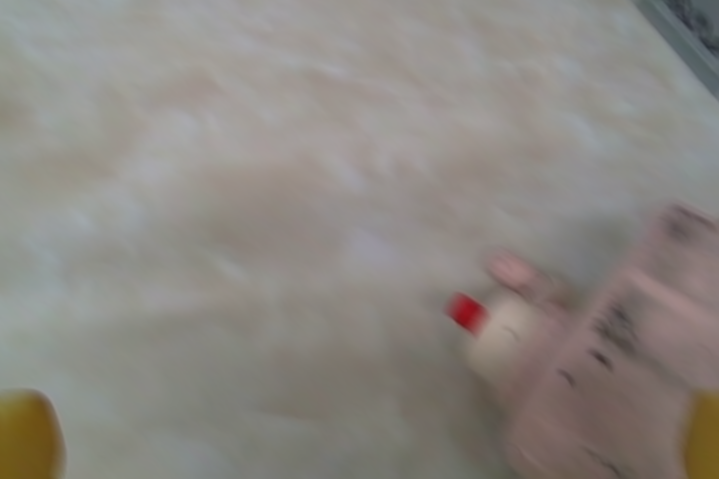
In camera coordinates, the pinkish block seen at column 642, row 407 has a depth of 14 centimeters.
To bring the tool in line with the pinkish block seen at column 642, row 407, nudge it right.
